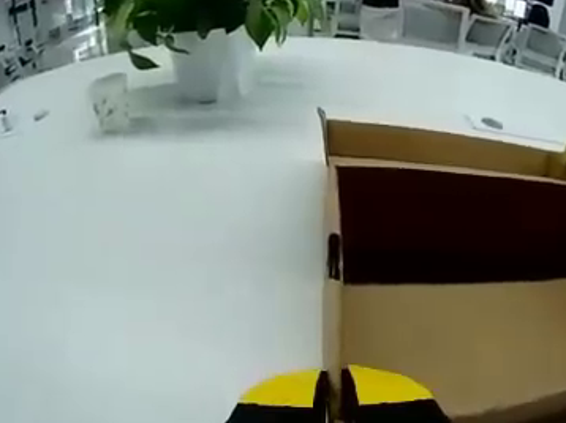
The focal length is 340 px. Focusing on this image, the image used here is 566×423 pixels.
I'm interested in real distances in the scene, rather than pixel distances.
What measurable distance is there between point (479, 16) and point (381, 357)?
2631 millimetres

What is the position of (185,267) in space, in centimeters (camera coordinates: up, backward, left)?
(-4.5, -26.5, 8.1)

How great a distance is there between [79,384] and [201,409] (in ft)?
0.321

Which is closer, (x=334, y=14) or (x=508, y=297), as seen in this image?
(x=508, y=297)

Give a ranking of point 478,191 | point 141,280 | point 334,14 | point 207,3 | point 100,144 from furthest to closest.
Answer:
point 334,14
point 100,144
point 207,3
point 141,280
point 478,191

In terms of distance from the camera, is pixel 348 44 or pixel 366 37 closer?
pixel 348 44

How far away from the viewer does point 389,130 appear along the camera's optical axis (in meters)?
0.339

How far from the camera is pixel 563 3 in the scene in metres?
3.700

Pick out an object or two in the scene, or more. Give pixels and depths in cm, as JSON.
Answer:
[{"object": "brown cardboard shoe box", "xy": [500, 335], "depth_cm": 17.9}, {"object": "small cup", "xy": [109, 101], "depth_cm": 44.8}]

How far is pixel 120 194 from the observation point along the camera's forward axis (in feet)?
1.141

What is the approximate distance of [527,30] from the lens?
2.120 metres

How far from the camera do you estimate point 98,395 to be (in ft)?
0.589

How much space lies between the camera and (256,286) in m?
0.248

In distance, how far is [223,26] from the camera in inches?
16.61

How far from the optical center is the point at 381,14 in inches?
85.14

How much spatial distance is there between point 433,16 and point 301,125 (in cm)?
191.3

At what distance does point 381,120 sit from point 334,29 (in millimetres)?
2829

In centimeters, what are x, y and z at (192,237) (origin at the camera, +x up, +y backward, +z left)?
(-2.3, -29.2, 8.2)
